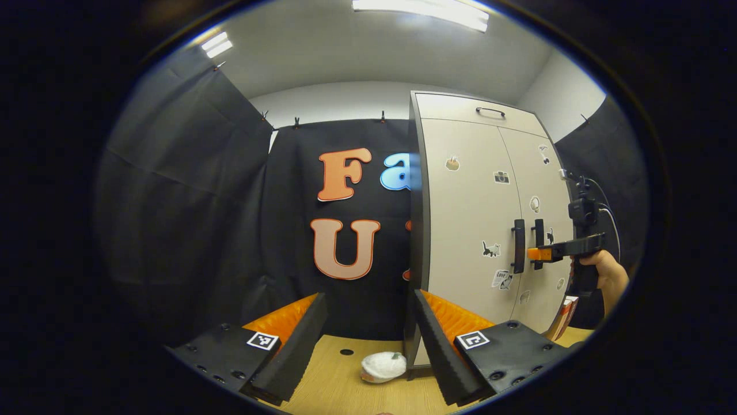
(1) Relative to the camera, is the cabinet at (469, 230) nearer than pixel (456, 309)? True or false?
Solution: False.
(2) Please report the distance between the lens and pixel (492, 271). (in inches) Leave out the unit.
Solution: 13.8
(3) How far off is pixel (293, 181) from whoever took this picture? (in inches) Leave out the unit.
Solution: 36.4
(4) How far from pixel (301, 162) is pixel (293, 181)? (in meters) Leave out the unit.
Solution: 0.138
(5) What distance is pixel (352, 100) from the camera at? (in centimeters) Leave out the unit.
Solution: 203.1
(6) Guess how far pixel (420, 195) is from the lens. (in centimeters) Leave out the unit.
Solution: 45.3
